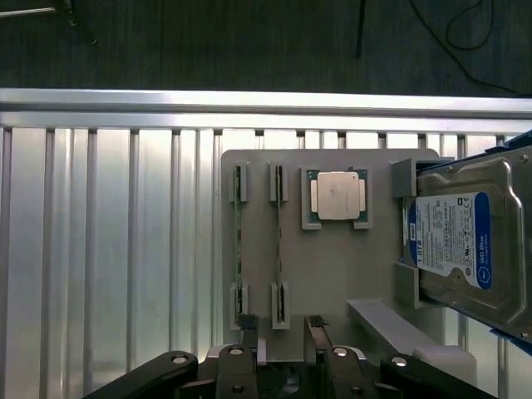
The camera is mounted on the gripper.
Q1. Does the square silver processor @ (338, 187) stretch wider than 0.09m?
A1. no

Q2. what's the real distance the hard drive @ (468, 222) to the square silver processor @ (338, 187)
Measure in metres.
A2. Roughly 0.110m.

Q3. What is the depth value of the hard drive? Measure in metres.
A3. Roughly 0.210m from the viewpoint.

